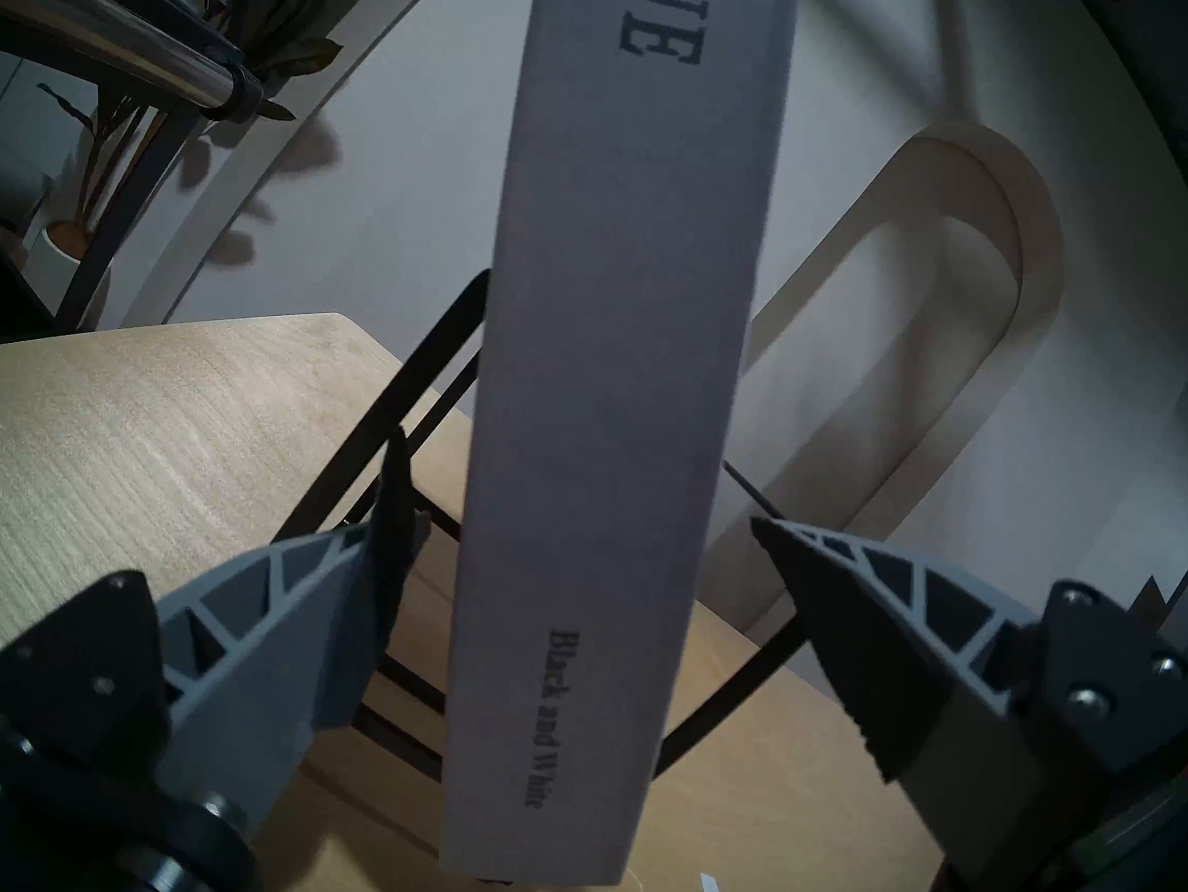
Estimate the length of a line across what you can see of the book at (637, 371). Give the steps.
Physical span: about 3.6 cm
Endpoints: (482, 347), (736, 387)
Span in the image = sqrt((736 - 482)^2 + (387 - 347)^2) = 257 px
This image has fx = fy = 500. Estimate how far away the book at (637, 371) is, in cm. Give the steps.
Depth = focal length * physical span / span in the image = 500 * 3.6 / 257 = 7.0 cm
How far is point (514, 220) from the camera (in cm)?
6.5
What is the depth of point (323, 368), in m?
0.338
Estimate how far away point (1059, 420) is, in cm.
146.4
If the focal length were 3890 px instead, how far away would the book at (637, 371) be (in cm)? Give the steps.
Depth = focal length * physical span / span in the image = 3890 * 3.6 / 257 = 54.5 cm
